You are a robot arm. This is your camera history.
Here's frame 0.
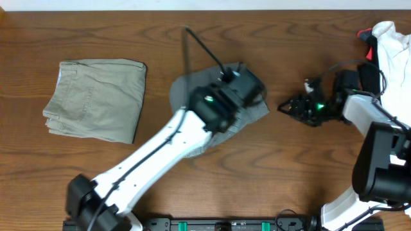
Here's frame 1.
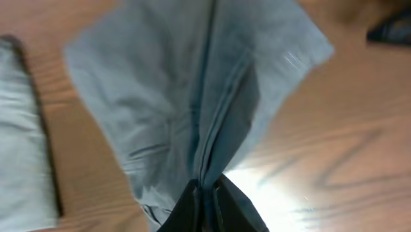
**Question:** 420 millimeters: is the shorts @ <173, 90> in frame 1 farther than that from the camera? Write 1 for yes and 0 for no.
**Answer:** 0

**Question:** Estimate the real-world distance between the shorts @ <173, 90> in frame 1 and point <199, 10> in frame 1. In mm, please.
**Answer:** 114 millimeters

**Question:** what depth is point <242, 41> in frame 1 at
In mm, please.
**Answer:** 280 millimeters

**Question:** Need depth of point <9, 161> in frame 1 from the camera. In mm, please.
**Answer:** 293 millimeters

